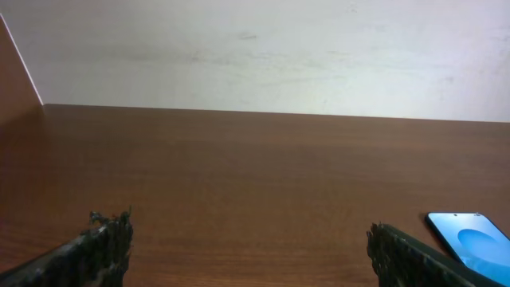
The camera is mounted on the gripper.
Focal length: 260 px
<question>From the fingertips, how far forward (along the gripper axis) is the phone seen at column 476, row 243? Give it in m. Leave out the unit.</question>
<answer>0.145</answer>
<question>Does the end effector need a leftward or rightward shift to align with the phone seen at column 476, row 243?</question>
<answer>right</answer>
